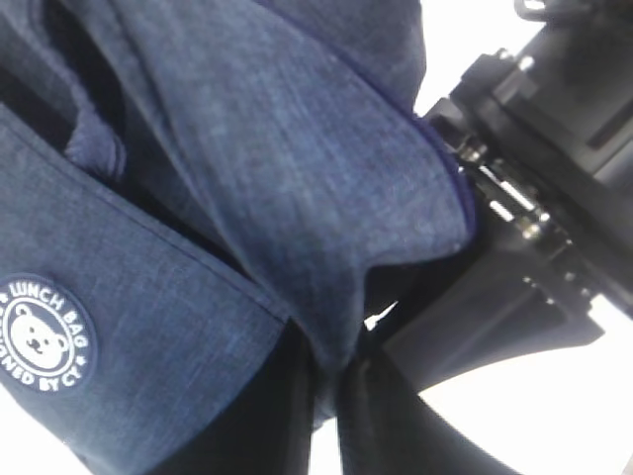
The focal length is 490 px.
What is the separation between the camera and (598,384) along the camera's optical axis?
0.276 metres

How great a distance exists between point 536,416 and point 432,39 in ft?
0.819

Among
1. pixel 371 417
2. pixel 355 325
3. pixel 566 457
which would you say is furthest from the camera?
pixel 566 457

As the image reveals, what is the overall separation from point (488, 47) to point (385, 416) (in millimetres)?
331

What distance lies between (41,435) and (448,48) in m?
0.336

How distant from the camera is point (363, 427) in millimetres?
73

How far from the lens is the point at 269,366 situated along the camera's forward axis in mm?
93

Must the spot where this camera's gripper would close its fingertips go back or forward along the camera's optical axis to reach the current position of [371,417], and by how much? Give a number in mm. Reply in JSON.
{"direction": "back", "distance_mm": 46}

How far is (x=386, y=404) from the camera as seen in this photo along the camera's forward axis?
0.256 ft

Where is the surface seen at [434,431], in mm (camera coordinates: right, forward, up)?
(17, 70, -30)

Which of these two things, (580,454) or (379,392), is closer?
(379,392)

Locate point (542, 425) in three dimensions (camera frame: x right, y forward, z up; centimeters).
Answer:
(12.2, 26.4, -11.0)

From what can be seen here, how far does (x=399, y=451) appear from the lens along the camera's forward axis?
6.5 cm

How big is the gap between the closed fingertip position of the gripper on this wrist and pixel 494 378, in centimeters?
18.6

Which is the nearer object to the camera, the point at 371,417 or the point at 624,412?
the point at 371,417

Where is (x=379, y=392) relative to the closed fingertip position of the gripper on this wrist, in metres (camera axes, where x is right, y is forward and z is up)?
(0.008, -0.039, 0.003)

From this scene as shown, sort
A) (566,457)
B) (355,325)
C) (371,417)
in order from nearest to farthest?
(371,417) → (355,325) → (566,457)

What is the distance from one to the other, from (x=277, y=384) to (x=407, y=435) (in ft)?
0.080

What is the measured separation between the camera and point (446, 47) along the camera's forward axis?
343 mm

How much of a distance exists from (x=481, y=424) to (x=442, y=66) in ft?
0.748

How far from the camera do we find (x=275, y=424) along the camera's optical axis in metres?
0.073

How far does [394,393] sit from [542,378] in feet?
0.752

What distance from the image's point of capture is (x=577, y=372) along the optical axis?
0.276m

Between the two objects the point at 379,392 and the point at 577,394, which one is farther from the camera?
the point at 577,394

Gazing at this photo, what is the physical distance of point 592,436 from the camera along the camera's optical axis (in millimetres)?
267

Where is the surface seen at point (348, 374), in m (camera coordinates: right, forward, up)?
(0.006, 0.089, -0.028)
